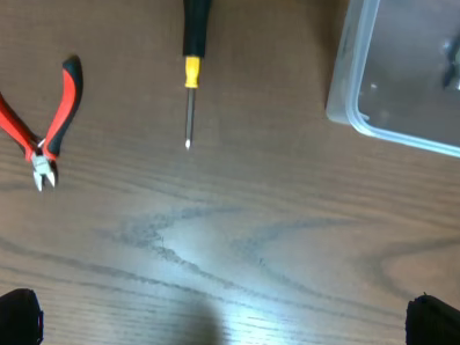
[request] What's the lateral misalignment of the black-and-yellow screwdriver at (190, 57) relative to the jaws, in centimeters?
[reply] 2.8 cm to the left or so.
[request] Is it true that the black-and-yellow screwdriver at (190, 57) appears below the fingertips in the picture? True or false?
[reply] False.
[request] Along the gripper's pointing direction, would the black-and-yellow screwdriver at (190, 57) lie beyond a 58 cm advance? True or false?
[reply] false
